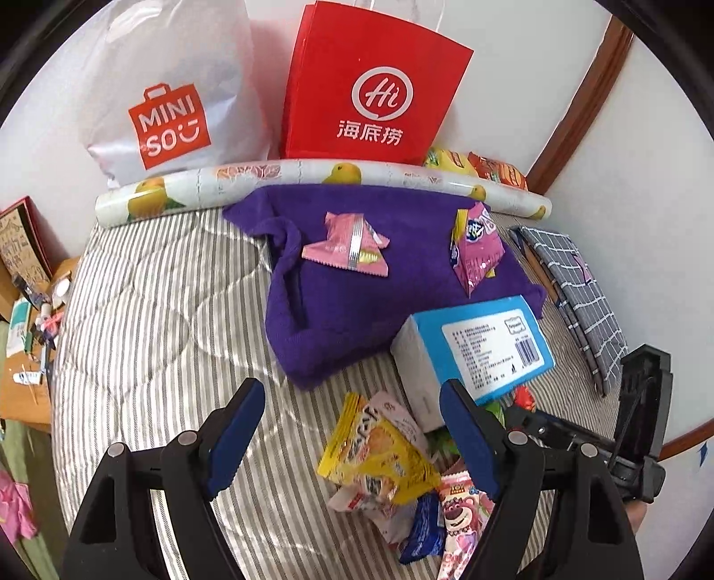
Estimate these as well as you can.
I want the one farther from the camera, the striped quilt @ (147, 321) or the red bag @ (371, 89).
red bag

Between the red bag @ (371, 89) and the fruit-printed roll @ (286, 179), how far is it? (in centimetres)
16.5

Tell me the distance from the viewpoint to the fruit-printed roll @ (286, 179). (in centimetres)
29.5

How far is it from the purple towel @ (313, 330) over to the spot at pixel (543, 176)? (in centimetres)
79.7

How far from the striped quilt @ (147, 321) is the spot at pixel (213, 102)? (in centimetres)
24.0

Please tell me the depth of the purple towel @ (313, 330) as seen from the camera. (in centimetres)
20.4

Relative to the spot at pixel (342, 356), how far back does the spot at pixel (543, 176) sit? (in centimetres)
35.9

Estimate the camera's range to the spot at pixel (319, 322). (in centimetres)
24.7

